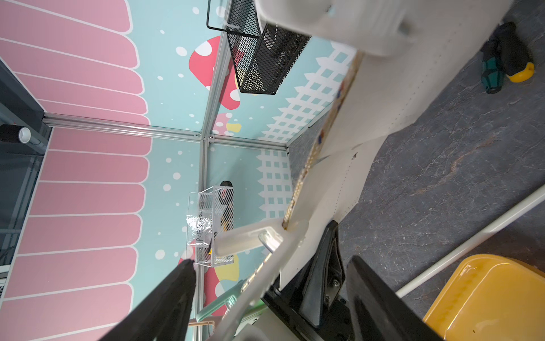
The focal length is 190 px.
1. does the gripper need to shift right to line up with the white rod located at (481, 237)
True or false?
True
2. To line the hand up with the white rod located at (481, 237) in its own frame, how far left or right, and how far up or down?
Right by 0.365 m and down by 0.162 m
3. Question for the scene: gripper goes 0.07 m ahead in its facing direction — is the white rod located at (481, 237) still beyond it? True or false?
True
